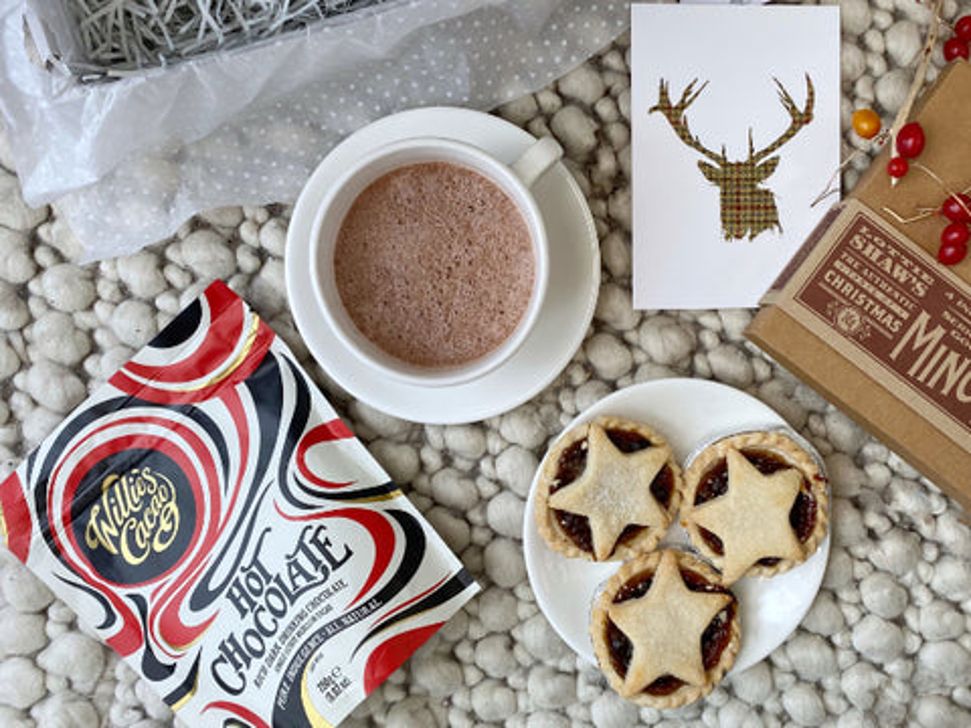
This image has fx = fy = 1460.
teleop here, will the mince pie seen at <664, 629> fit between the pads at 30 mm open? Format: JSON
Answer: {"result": false}
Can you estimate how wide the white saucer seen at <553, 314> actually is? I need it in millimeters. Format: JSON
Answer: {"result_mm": 151}
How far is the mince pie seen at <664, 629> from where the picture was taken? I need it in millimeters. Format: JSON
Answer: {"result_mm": 709}
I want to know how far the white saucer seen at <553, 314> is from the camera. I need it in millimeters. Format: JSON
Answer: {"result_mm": 702}
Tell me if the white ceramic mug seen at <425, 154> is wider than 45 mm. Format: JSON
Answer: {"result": true}
